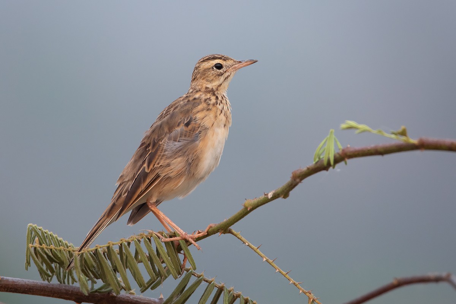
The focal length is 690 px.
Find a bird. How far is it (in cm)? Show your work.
Position in the image: (176, 150)
Edge pixels: (68, 269), (236, 61)
Apparent size = sqrt((236 - 68)**2 + (269 - 61)**2) = 267 px
Real size ~ 16.8 cm
Distance from the camera = focal length * real size / apparent size = 690 * 16.8 / 267 = 43.4 cm
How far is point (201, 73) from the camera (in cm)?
48.7
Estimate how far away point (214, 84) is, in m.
0.48
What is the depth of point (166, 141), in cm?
42.5
